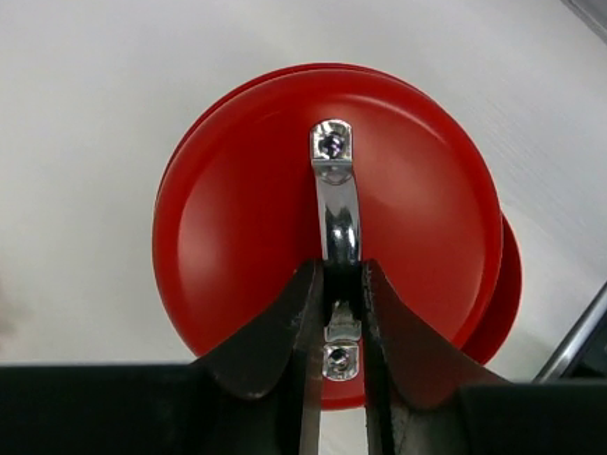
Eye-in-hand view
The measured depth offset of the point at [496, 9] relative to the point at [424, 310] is 26.5 cm.
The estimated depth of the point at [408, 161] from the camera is 15.3 cm.
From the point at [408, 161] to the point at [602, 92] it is 36.3 cm.
